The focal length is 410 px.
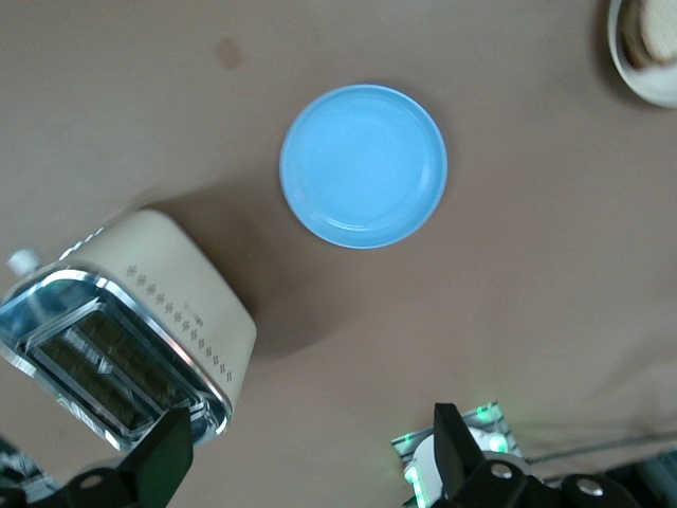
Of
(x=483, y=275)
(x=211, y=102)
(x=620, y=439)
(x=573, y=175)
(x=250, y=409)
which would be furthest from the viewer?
(x=620, y=439)

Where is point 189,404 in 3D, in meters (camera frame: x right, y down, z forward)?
(-0.165, 0.159, 0.442)

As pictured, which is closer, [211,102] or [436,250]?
[211,102]

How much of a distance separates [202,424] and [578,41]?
23.73 inches

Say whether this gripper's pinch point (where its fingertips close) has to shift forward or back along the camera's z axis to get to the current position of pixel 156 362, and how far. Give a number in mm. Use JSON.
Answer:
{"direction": "forward", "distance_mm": 254}

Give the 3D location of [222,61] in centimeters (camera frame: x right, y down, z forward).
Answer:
(-13.6, -22.4, 46.5)

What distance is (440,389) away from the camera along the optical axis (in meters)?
0.673

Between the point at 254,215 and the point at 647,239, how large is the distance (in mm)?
542

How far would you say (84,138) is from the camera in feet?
1.632

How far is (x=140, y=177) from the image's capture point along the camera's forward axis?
51.8 cm

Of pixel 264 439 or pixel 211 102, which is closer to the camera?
pixel 211 102

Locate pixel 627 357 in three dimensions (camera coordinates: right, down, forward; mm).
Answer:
(458, 158, 649)

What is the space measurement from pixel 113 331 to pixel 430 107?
42.9 cm

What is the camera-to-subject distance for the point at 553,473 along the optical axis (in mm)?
764

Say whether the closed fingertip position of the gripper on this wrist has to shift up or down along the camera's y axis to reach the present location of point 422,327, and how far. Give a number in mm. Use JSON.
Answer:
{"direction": "down", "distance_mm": 42}

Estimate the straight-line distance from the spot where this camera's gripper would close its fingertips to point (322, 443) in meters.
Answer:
0.618

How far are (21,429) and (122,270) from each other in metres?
0.522

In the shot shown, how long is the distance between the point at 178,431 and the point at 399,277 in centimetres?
46.8

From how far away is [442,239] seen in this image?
0.560 m

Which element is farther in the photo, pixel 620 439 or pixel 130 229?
pixel 620 439

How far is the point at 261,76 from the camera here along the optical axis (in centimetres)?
47.2

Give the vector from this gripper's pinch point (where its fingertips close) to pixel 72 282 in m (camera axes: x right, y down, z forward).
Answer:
(-0.237, -0.041, 0.208)

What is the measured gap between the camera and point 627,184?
530 millimetres

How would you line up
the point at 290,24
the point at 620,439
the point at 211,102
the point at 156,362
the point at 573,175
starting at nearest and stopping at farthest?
the point at 156,362 < the point at 290,24 < the point at 211,102 < the point at 573,175 < the point at 620,439

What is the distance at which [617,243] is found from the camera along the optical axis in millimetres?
566

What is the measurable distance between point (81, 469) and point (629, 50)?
104.3 centimetres

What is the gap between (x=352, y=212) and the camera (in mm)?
534
